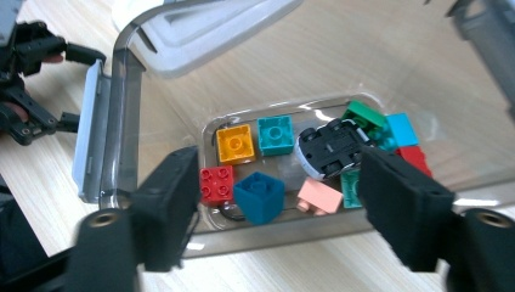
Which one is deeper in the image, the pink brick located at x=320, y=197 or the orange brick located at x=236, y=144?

That's the orange brick.

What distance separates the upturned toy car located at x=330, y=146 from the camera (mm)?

Roughly 223 millimeters.

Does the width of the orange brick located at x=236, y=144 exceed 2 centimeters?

yes

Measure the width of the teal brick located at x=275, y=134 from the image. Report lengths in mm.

Just about 34 millimeters.

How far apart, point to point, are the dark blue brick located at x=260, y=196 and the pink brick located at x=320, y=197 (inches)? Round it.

It's about 2 inches.

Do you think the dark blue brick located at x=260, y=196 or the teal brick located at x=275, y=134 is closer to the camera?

It looks like the dark blue brick is nearer.

